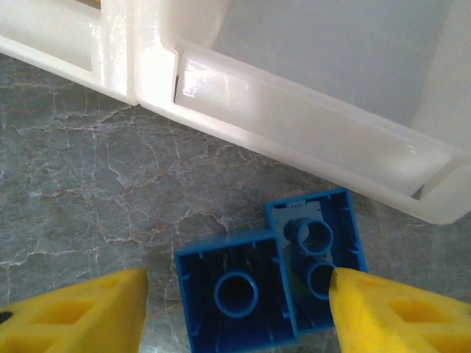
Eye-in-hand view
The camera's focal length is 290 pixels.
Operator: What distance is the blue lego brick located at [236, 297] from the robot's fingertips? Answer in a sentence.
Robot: The separation between the fingertips and the blue lego brick located at [236, 297] measures 0.5 cm.
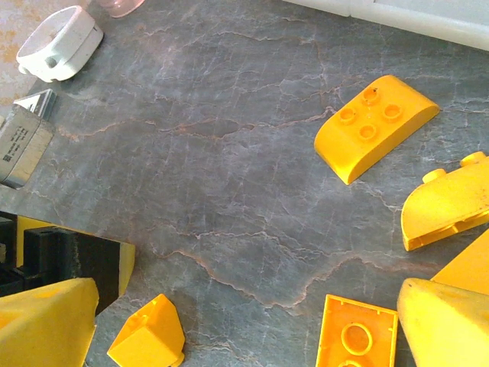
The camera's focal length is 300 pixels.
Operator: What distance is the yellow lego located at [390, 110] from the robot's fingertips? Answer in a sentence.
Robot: The separation between the fingertips and the yellow lego located at [390, 110] measures 12.1 cm.
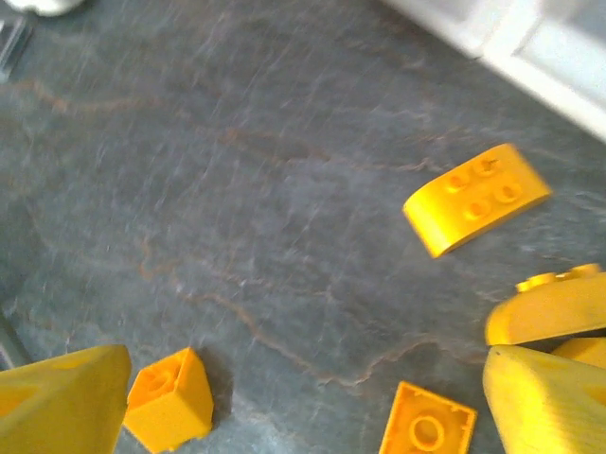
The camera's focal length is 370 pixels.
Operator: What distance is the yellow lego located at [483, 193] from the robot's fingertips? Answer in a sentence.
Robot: The separation between the fingertips and the yellow lego located at [483, 193] measures 12.4 cm.
